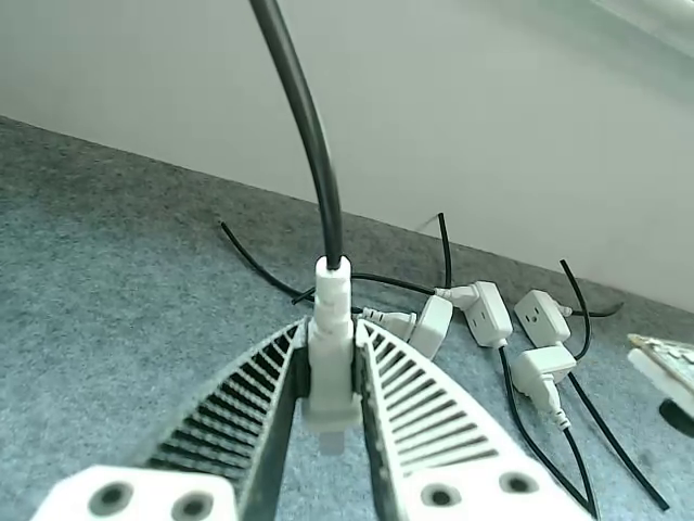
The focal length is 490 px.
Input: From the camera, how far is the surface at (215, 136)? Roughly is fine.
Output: 405 mm
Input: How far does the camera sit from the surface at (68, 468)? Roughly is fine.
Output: 217 mm
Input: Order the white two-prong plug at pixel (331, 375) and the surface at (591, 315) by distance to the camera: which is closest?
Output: the white two-prong plug at pixel (331, 375)
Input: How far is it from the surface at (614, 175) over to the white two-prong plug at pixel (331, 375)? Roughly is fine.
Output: 440 mm
